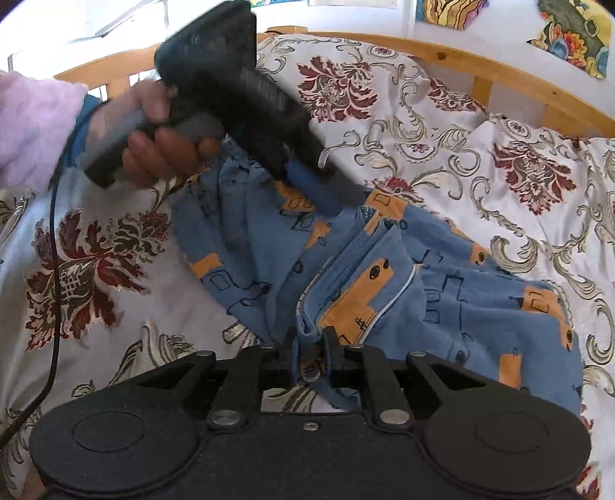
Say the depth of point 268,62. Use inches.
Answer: ~16.8 inches
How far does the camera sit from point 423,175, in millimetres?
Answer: ~355 millimetres
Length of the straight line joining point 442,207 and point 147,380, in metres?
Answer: ~0.341 metres
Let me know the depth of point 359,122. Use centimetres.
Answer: ~42.0 centimetres
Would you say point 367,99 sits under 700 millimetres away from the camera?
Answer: yep
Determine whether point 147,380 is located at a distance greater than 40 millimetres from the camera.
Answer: yep
